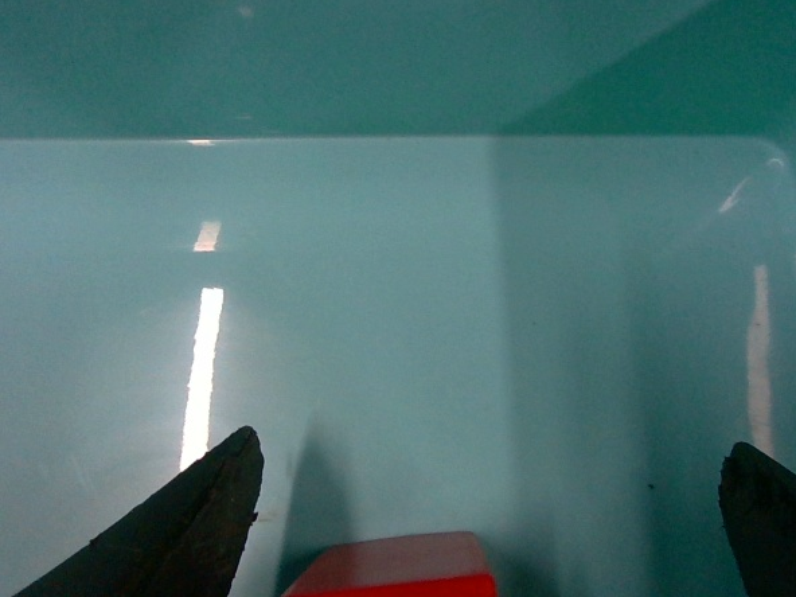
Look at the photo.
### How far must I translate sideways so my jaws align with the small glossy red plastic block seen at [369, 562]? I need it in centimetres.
left 2.1 cm

